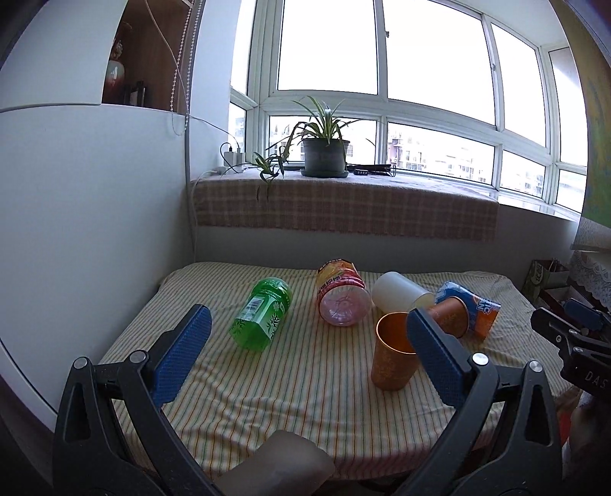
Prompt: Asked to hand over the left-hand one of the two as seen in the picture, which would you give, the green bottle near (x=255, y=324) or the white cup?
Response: the green bottle

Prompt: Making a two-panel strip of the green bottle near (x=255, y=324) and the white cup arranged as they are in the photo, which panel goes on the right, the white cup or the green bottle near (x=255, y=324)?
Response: the white cup

